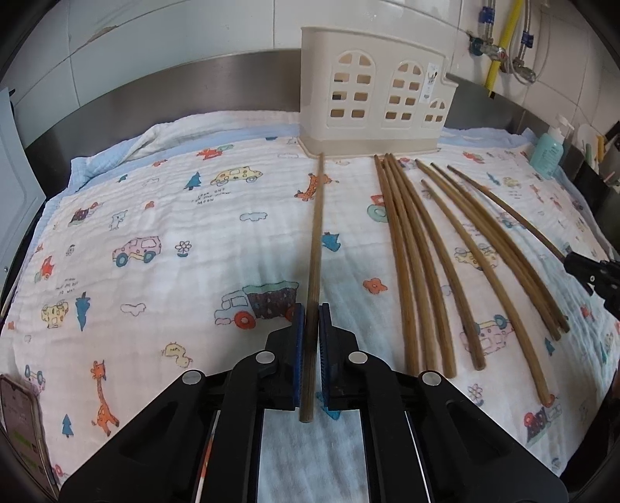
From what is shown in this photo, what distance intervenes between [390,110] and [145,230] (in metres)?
0.27

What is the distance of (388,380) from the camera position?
0.07m

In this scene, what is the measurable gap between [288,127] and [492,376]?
34.2 centimetres

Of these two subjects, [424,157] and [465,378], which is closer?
[465,378]

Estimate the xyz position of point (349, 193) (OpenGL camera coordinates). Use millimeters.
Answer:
(33, 50, -205)

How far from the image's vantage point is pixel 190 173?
220mm

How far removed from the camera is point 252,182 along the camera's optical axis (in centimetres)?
21.0

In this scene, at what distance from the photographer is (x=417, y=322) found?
5.18 inches

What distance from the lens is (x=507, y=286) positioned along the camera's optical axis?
14.5cm

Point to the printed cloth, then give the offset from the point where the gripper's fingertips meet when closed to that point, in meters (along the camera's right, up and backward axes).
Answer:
(155, 217), offset (-0.139, 0.064, -0.048)

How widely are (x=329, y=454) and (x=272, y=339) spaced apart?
0.07m

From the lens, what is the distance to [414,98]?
0.20m

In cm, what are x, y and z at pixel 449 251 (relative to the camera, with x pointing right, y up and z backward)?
(10.9, -0.1, -16.7)

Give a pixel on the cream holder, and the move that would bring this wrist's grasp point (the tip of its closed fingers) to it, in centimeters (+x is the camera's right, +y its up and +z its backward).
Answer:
[372,97], offset (6.0, 18.7, -6.6)

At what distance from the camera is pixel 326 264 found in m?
0.16

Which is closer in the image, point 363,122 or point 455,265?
point 455,265

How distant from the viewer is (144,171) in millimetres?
228

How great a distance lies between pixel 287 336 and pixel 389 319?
68mm

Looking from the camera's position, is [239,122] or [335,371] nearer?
[335,371]
